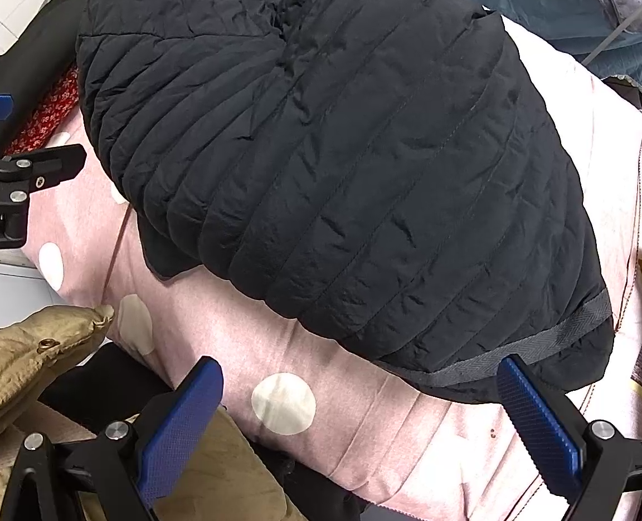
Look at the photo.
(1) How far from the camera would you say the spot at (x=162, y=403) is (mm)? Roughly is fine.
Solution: approx. 83 mm
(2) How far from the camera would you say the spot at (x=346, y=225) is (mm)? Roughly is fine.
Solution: approx. 153 mm
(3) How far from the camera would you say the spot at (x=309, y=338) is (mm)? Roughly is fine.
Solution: approx. 356 mm
